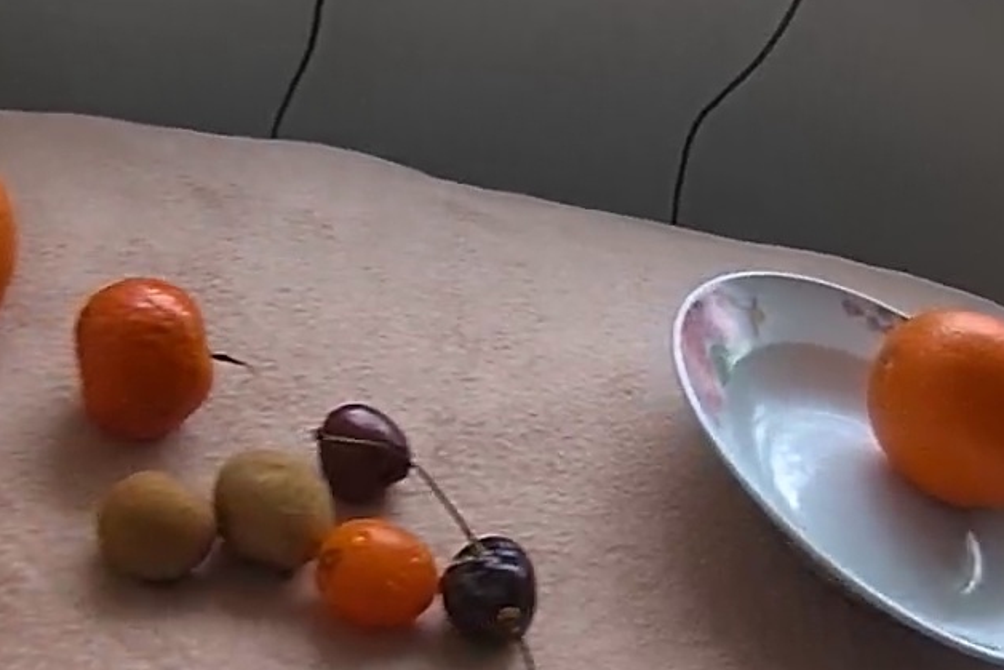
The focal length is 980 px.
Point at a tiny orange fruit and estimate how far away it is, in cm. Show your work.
Position in the image: (374, 566)
Opposite edges: (315, 573), (438, 573)
Size in pixels = 438 - 315 = 123 px
True size ≈ 2.8 cm
Depth = focal length × true size / size in pixels = 980 × 2.8 / 123 = 22.3 cm
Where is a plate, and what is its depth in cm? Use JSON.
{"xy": [774, 358], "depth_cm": 32.2}
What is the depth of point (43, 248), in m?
0.30
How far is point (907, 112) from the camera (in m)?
0.53
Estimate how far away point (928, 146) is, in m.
0.54
